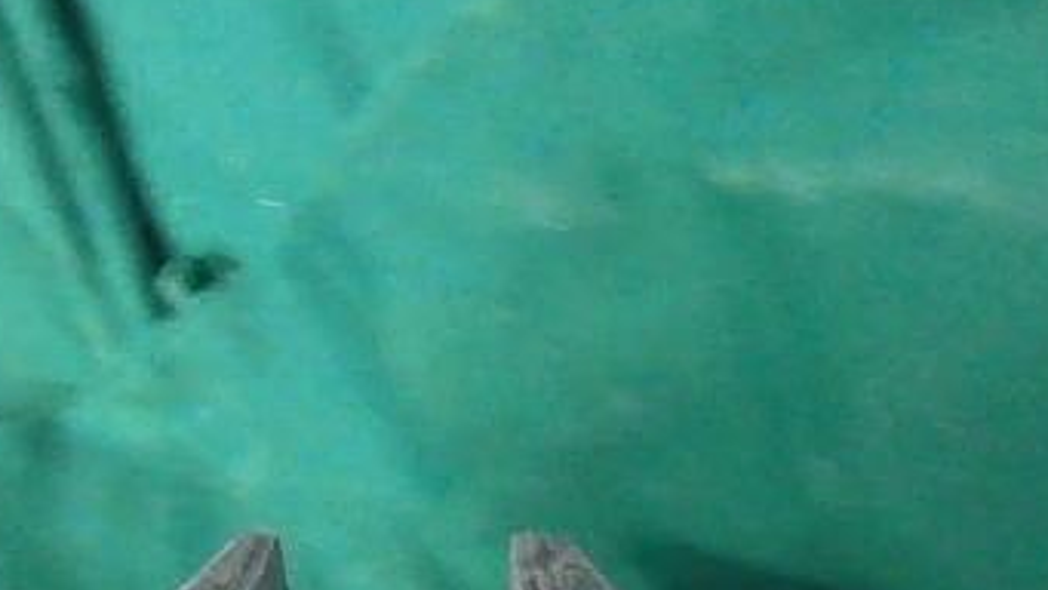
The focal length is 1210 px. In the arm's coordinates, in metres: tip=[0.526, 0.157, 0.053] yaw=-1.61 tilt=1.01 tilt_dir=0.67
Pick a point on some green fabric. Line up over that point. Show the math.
Green fabric: pixel (729, 102)
Spot straight below the gripper: (544, 513)
Gap right in the image ≈ 0.027 m
Gap up in the image ≈ 0.054 m
Image right, in the arm's axes = (cos(yaw), sin(yaw)) = (cos(-1.61), sin(-1.61)) = (-0.039, -0.999)
Image up, in the arm's axes = (-sin(yaw), cos(yaw)) = (0.999, -0.039)
Move = gap right × image right + gap up × image up = 0.027 × (-0.039, -0.999) + 0.054 × (0.999, -0.039) = (0.053, -0.029) m
Target = tip + move = (0.526, 0.157) + (0.053, -0.029) = (0.579, 0.128) m
Length of the move = √(0.053² + (-0.029)²) = 0.060 m
Lined up already (within 0.02 m)? 0.060 ≥ 0.02, so no
